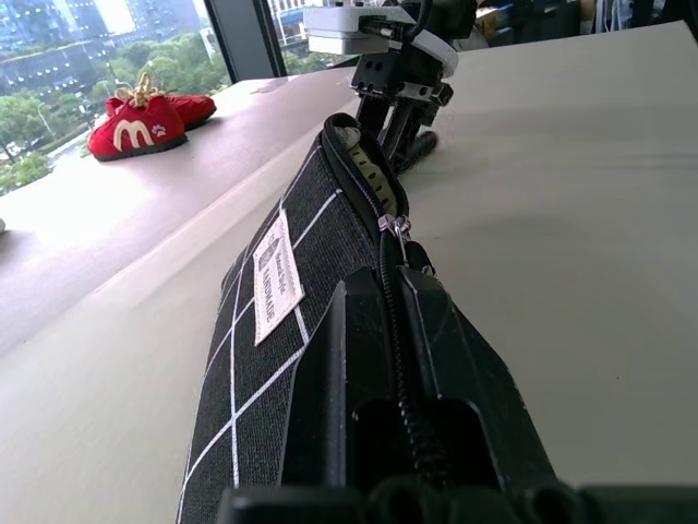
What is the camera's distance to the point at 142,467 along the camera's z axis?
16.8cm

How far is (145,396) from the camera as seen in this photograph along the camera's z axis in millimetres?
200

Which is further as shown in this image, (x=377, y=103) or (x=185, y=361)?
(x=377, y=103)

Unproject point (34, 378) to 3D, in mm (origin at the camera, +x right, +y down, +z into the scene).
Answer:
(-166, 58, 228)

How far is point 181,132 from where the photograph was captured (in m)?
0.569

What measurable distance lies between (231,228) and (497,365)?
0.282 metres

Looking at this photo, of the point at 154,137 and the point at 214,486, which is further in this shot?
the point at 154,137

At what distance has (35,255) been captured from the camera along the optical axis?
14.50 inches

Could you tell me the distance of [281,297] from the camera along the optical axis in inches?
6.13

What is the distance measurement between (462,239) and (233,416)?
0.158 metres

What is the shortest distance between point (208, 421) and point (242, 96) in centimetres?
71.7

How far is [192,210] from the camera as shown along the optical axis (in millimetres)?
374

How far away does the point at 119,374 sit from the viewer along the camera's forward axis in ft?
0.708

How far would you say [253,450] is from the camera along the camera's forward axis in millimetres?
125

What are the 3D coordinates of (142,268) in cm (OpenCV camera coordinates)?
(-14.4, -0.1, 30.4)

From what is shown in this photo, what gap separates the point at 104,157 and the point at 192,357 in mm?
492

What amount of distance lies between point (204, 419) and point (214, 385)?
0.54 inches

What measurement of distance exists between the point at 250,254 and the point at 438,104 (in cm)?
17.2

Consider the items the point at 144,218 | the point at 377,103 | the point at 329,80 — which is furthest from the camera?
the point at 329,80

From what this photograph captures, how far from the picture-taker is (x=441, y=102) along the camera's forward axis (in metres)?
0.288

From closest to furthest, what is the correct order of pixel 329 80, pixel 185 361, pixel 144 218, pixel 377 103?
1. pixel 185 361
2. pixel 377 103
3. pixel 144 218
4. pixel 329 80

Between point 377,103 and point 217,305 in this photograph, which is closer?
point 217,305

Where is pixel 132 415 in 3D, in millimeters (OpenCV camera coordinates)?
(-95, 66, 192)
